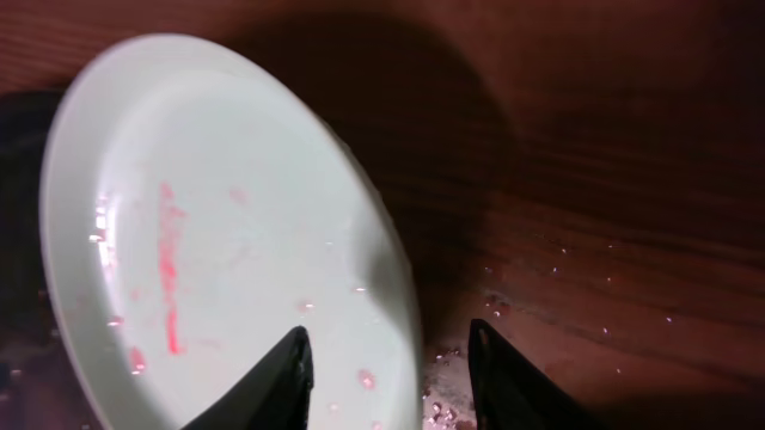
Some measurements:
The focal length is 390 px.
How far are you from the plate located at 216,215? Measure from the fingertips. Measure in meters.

0.10 m.

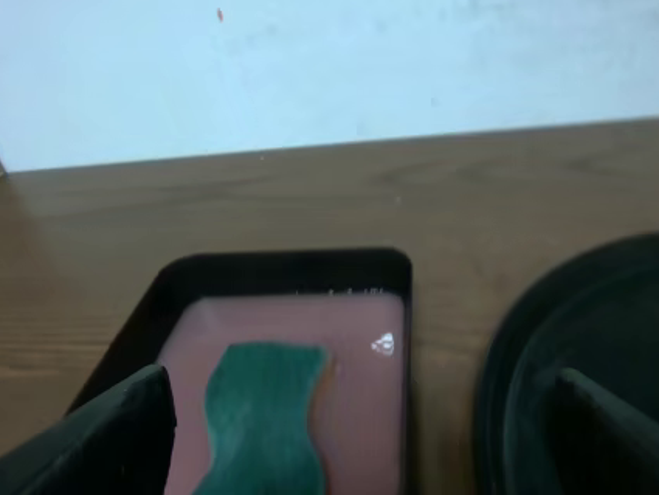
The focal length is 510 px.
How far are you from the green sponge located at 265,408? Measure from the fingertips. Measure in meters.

0.20 m.

